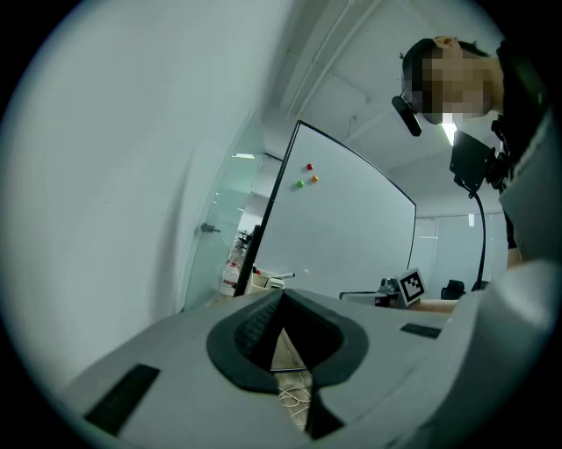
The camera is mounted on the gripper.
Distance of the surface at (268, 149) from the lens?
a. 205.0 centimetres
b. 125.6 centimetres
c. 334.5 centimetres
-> a
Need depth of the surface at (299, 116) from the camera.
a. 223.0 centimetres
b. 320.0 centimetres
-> a
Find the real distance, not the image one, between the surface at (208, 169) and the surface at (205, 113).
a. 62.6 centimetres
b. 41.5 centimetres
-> b
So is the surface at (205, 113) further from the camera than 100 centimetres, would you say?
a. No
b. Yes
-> a
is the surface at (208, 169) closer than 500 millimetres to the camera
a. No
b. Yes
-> a
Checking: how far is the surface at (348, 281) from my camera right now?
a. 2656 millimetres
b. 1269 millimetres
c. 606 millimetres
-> c
